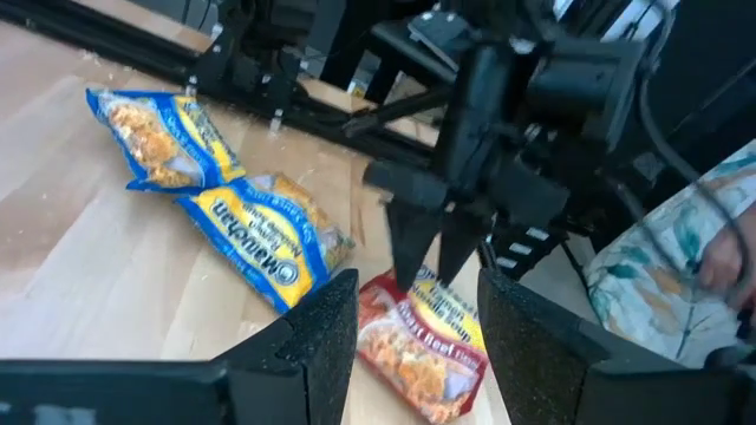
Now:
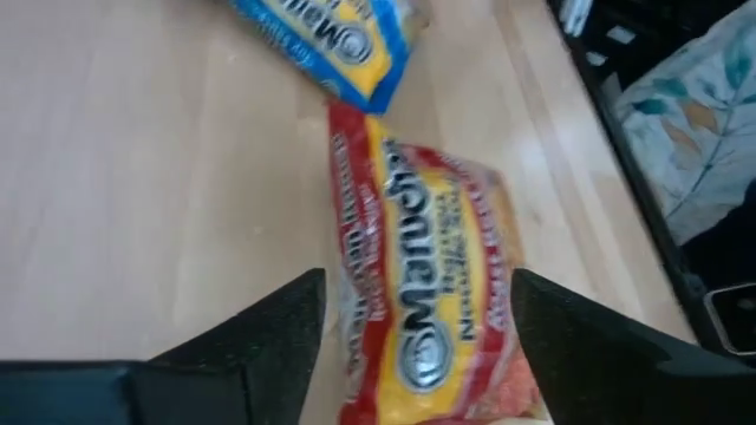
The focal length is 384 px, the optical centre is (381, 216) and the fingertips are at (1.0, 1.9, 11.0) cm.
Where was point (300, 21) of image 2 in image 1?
[253, 257]
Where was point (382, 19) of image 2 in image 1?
[309, 254]
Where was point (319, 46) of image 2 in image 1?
[263, 272]
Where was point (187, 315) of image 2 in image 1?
out of view
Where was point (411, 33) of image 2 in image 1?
[333, 259]
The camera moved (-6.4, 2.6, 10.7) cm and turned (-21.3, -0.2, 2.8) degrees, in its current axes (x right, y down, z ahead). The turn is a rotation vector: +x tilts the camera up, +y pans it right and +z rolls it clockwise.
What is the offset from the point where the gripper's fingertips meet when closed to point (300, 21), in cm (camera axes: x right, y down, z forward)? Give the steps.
Match in image 1: (253, 257)
Lens distortion: small
Corrected for the turn = (253, 257) rotated by (21.3, 0.2, -2.8) degrees = (250, 118)
Shift in y = 118 - 21 = 97 px
Pixels from centre = 118 - 216 = -98 px
Depth = (focal length * move down - pixels from centre * move ahead) / shift = (384 * 2.6 - (-98) * 10.7) / 97 = (998.4 - (-1048.6)) / 97 = 2047 / 97 = 21.1 cm
Right of the camera = (x - centre x) * depth / focal length = (300 - 381) * 21.1 / 384 = -4.5 cm
Down from the camera = (y - centre y) * depth / focal length = (21 - 216) * 21.1 / 384 = -10.7 cm
From the fingertips = (right, down, depth) - fingertips = (-4.5, -10.7, 21.1) - (1.0, 1.9, 11.0) = (-5.5, -12.6, 10.1) cm
Is that point where the fingertips would close? no
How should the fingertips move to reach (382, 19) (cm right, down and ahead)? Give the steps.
Match in image 1: (309, 254)
Lens distortion: small
Corrected for the turn = (309, 254) rotated by (21.3, 0.2, -2.8) degrees = (307, 112)
Shift in y = 112 - 19 = 93 px
Pixels from centre = 112 - 216 = -104 px
Depth = (focal length * move down - pixels from centre * move ahead) / shift = (384 * 2.6 - (-104) * 10.7) / 93 = (998.4 - (-1112.8)) / 93 = 2111.2 / 93 = 22.7 cm
Right of the camera ~ 0.0 cm
Down from the camera ~ -11.8 cm
From the fingertips = (right, down, depth) - fingertips = (0.0, -11.8, 22.7) - (1.0, 1.9, 11.0) = (-1.0, -13.7, 11.7) cm
Is that point where the fingertips would close? no
